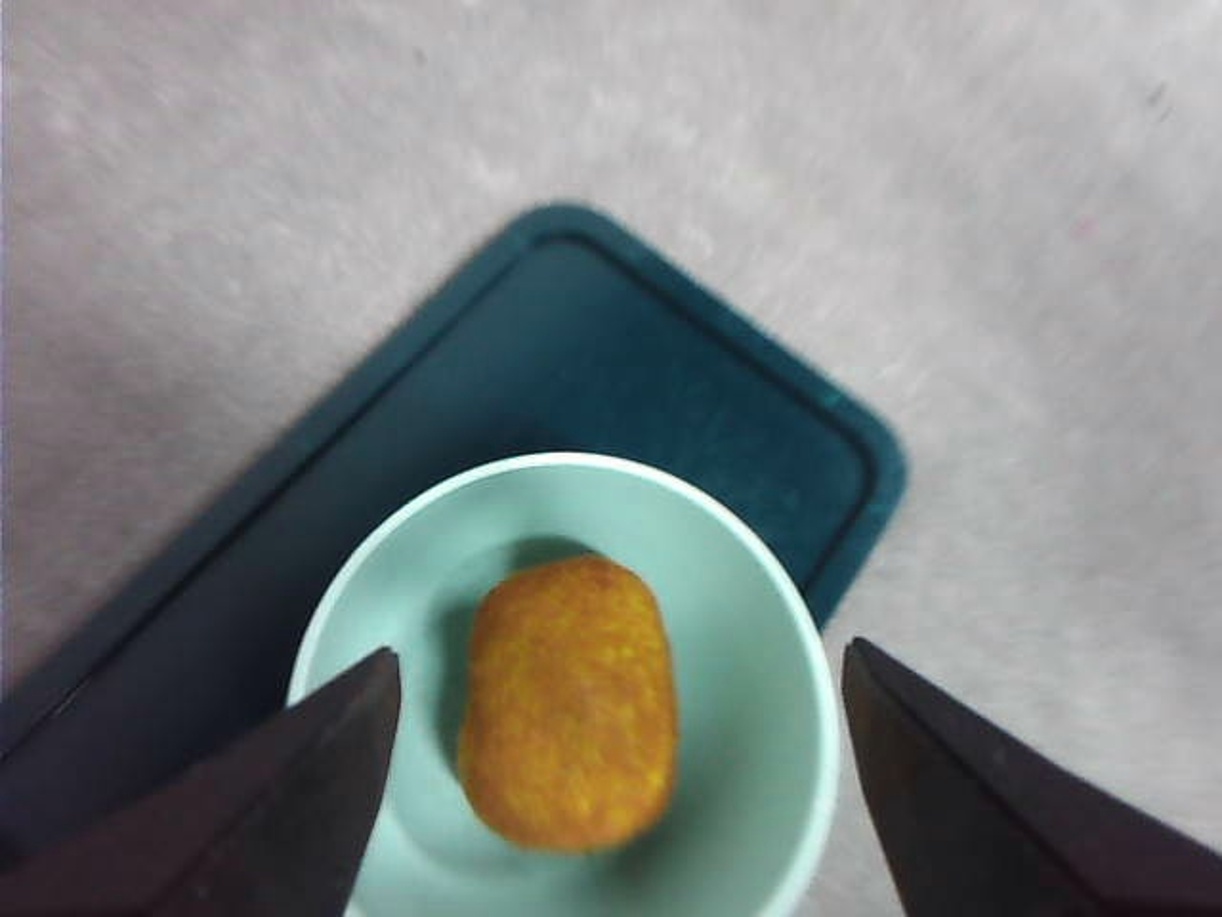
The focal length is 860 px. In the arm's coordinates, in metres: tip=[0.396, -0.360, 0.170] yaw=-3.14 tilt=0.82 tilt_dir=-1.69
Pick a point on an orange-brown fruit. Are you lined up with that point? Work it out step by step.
Orange-brown fruit: pixel (569, 726)
Where the gripper would land if it went straight down: (585, 748)
Gap right in the picture ≈ -0.003 m
Gap up in the picture ≈ 0.005 m
Picture right, in the arm's axes = (cos(yaw), sin(yaw)) = (cos(-3.14), sin(-3.14)) = (-1.000, -0.002)
Picture up, in the arm's axes = (-sin(yaw), cos(yaw)) = (0.002, -1.000)
Move = gap right · picture right + gap up · picture up = -0.003 · (-1.000, -0.002) + 0.005 · (0.002, -1.000) = (0.003, -0.005) m
Target = tip + move = (0.396, -0.360) + (0.003, -0.005) = (0.399, -0.365) m
Length of the move = √(0.003² + (-0.005)²) = 0.006 m
Lined up (within 0.02 m)? 0.006 < 0.02, so yes
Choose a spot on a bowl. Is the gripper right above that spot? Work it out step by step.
Bowl: pixel (736, 845)
Where the gripper would land if it went straight down: (585, 748)
Gap right in the picture ≈ 0.038 m
Gap up in the picture ≈ -0.019 m
Picture right, in the arm's axes = (cos(yaw), sin(yaw)) = (cos(-3.14), sin(-3.14)) = (-1.000, -0.002)
Picture up, in the arm's axes = (-sin(yaw), cos(yaw)) = (0.002, -1.000)
Move = gap right · picture right + gap up · picture up = 0.038 · (-1.000, -0.002) + (-0.019) · (0.002, -1.000) = (-0.038, 0.019) m
Target = tip + move = (0.396, -0.360) + (-0.038, 0.019) = (0.358, -0.341) m
Length of the move = √((-0.038)² + 0.019²) = 0.042 m
Lined up (within 0.02 m)? 0.042 ≥ 0.02, so no
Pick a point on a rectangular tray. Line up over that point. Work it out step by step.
Rectangular tray: pixel (566, 339)
Where the gripper would land if it went straight down: (585, 748)
Gap right in the picture ≈ -0.005 m
Gap up in the picture ≈ 0.137 m
Picture right, in the arm's axes = (cos(yaw), sin(yaw)) = (cos(-3.14), sin(-3.14)) = (-1.000, -0.002)
Picture up, in the arm's axes = (-sin(yaw), cos(yaw)) = (0.002, -1.000)
Move = gap right · picture right + gap up · picture up = -0.005 · (-1.000, -0.002) + 0.137 · (0.002, -1.000) = (0.005, -0.137) m
Target = tip + move = (0.396, -0.360) + (0.005, -0.137) = (0.401, -0.497) m
Length of the move = √(0.005² + (-0.137)²) = 0.137 m
Lined up to begin with (within 0.02 m)? 0.137 ≥ 0.02, so no
